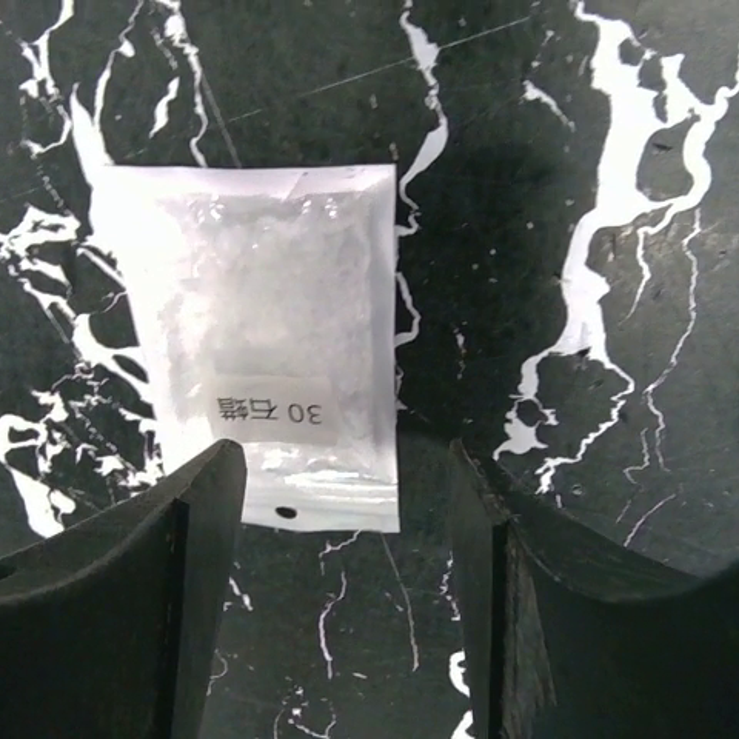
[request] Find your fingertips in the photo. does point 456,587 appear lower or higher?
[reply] lower
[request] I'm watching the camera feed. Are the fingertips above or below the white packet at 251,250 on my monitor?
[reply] below
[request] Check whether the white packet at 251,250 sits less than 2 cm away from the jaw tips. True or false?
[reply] false
